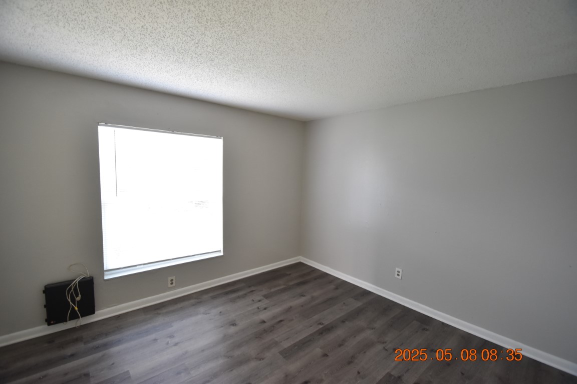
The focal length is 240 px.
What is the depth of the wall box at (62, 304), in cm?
226.8
